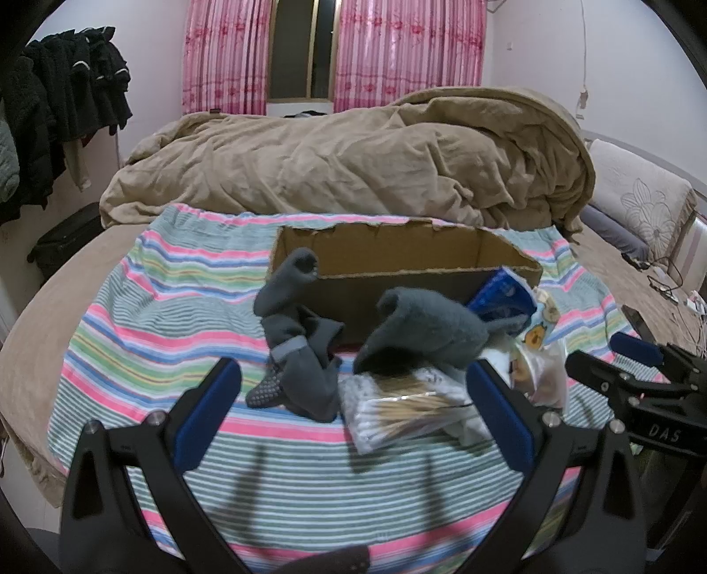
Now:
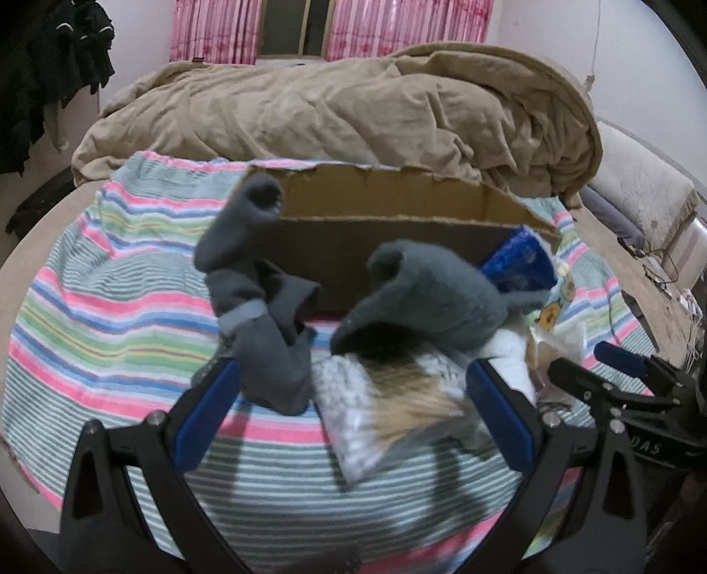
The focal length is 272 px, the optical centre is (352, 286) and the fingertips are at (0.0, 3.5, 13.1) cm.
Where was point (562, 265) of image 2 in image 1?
[542, 293]
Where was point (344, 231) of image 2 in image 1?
[360, 283]
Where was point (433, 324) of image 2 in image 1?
[426, 345]
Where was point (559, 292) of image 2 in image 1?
[540, 316]
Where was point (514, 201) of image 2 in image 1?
[504, 241]
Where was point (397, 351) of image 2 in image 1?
[401, 368]
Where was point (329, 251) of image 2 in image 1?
[351, 299]
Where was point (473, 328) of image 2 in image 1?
[460, 347]
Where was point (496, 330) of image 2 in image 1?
[481, 348]
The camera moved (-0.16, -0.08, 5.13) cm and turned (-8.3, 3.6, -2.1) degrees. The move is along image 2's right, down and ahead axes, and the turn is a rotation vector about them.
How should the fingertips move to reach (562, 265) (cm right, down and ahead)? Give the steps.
Match in image 1: (542, 293)
Lens distortion: too large to triangulate
Depth ≈ 16.7 cm
Right of the camera ≈ 16.7 cm
Down from the camera ≈ -1.7 cm
Offset = (right, down, depth) - fingertips = (16.7, -1.7, 16.7) - (0.0, 3.5, 13.1) = (16.7, -5.2, 3.6) cm
Would the fingertips close on that exact spot? no
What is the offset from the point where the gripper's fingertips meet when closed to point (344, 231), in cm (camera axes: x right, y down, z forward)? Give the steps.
Match in image 1: (360, 283)
Lens distortion: too large to triangulate
Depth ≈ 13.2 cm
Right of the camera = (x - centre x) × depth / focal length = (344 - 352) × 13.2 / 272 = -0.4 cm
Down from the camera = (y - centre y) × depth / focal length = (231 - 286) × 13.2 / 272 = -2.7 cm
Offset = (right, down, depth) - fingertips = (-0.4, -2.7, 13.2) - (0.0, 3.5, 13.1) = (-0.4, -6.2, 0.1) cm
Would the fingertips close on that exact spot? no
